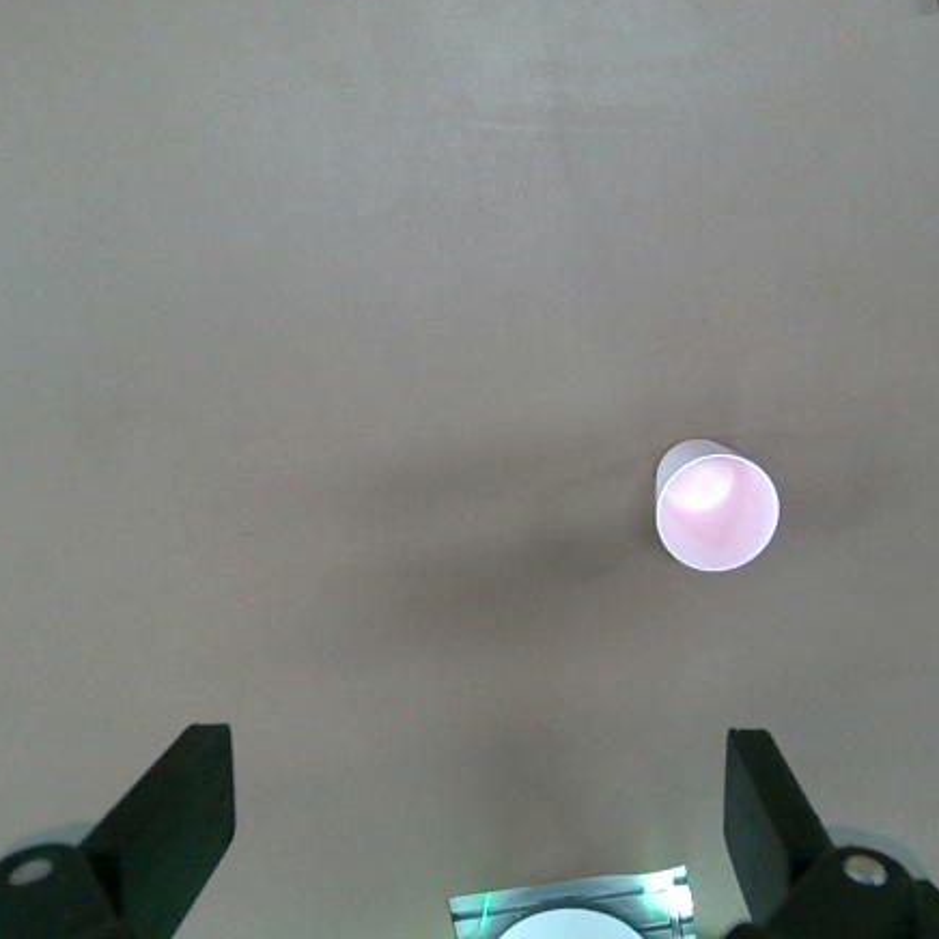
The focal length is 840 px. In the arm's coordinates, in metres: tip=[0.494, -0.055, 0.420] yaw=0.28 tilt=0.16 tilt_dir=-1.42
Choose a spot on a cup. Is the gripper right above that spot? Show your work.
Cup: at (713, 498)
Going straight down, the gripper lands at: (533, 367)
Error right in the image ≈ 0.124 m
Error up in the image ≈ -0.091 m
Image right, in the arm's axes = (cos(yaw), sin(yaw)) = (cos(0.28), sin(0.28)) = (0.961, 0.276)
Image up, in the arm's axes = (-sin(yaw), cos(yaw)) = (-0.276, 0.961)
Move = error right × image right + error up × image up = 0.124 × (0.961, 0.276) + (-0.091) × (-0.276, 0.961) = (0.144, -0.053) m
Goal = tip + move = (0.494, -0.055) + (0.144, -0.053) = (0.638, -0.108) m
Length of the move = √(0.144² + (-0.053)²) = 0.153 m
Lined up (within 0.02 m)? 0.153 ≥ 0.02, so no
